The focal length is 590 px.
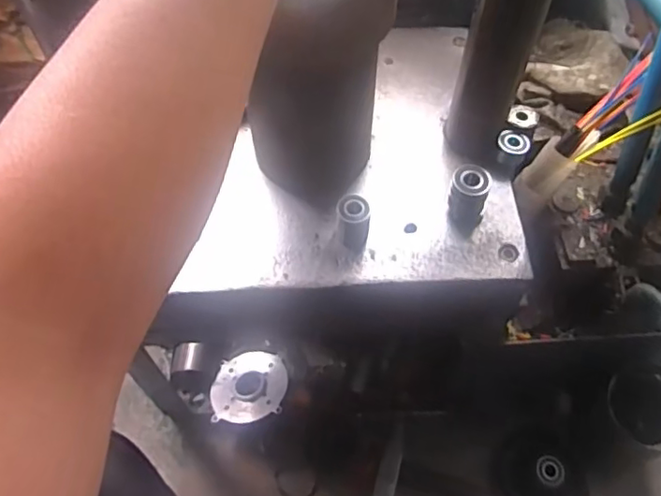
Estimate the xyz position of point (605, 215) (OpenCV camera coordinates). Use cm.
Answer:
(34.4, -4.1, 72.1)

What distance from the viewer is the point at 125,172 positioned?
0.733 feet

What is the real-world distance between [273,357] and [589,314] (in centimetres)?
47.9

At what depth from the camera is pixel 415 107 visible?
70.8cm

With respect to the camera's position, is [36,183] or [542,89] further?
[542,89]

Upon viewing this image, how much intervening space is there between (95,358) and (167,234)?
5.7 cm

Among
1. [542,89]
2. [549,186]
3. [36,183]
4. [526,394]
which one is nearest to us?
[36,183]

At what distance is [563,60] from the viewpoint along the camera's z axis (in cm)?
91.7

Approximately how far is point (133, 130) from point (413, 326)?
739 millimetres

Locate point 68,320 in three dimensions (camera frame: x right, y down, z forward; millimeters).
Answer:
(-92, 25, 213)

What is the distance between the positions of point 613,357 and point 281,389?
489 millimetres

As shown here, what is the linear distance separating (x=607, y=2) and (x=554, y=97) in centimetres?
38.3

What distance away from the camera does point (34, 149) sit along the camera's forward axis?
213mm

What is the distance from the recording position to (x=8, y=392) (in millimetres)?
199

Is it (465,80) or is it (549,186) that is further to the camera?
(549,186)

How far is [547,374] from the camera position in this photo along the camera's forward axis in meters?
0.866

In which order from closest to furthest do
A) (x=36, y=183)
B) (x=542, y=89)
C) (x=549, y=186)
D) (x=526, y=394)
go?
(x=36, y=183)
(x=549, y=186)
(x=542, y=89)
(x=526, y=394)

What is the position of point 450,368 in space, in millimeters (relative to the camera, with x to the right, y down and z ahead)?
(184, 182, 898)

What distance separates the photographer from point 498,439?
35.49 inches

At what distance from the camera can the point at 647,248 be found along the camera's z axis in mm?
701

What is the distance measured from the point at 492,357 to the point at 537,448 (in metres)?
0.157

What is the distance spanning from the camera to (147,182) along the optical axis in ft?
0.759

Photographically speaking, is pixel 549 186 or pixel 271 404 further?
pixel 271 404
